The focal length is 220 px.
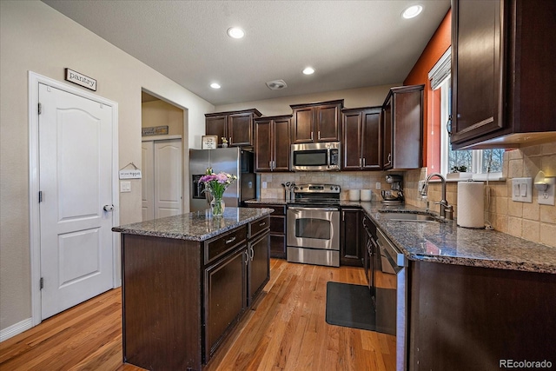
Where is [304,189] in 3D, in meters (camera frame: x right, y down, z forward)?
(0.45, 0.07, 3.79)

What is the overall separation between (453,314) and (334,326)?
1.16m

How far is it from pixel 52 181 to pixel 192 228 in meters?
1.63

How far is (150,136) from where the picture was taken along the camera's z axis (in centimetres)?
421

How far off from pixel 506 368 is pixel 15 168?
10.8 feet

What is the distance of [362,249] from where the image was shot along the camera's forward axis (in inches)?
120

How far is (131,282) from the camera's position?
1.45 meters

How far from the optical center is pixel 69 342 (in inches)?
66.1

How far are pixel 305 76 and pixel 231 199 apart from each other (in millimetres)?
2200

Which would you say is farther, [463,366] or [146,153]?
[146,153]

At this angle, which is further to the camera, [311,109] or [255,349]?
[311,109]

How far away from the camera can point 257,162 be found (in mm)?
3883

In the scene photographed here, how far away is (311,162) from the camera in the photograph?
3.56 m

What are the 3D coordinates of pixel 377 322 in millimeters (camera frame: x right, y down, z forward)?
(773, 1066, 1720)

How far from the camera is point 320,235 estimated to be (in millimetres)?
3225

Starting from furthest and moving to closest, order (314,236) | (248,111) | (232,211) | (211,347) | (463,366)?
(248,111) → (314,236) → (232,211) → (211,347) → (463,366)

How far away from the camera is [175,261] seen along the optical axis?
1.35m

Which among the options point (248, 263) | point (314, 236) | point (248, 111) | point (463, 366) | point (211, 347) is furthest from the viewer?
point (248, 111)

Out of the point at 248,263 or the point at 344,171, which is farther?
the point at 344,171

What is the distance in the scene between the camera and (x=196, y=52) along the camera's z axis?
2.69 meters

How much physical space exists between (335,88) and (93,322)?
4251 millimetres

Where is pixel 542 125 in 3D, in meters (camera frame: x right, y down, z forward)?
(0.93, -0.21, 0.78)

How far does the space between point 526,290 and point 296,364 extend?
1.30 metres
